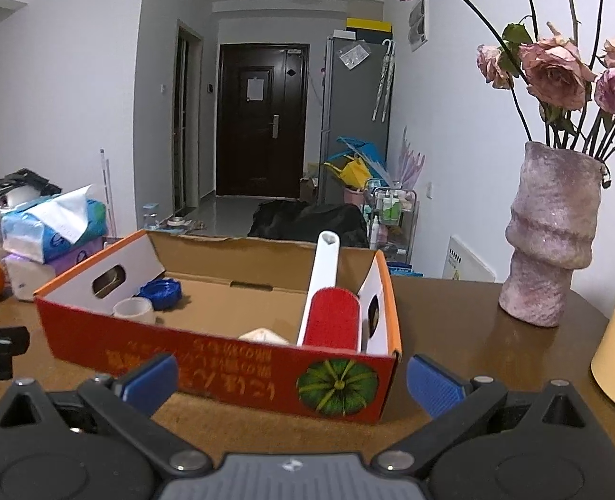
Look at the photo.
Looking at the point at column 162, row 81 and the point at column 18, row 247, the one further back is the point at column 162, row 81.
Measured from the camera, the farther of the point at column 78, row 85 and the point at column 375, row 322 is the point at column 78, row 85.
The actual distance between the point at column 78, row 85 and the point at column 402, row 367 is close to 304.0 centimeters.
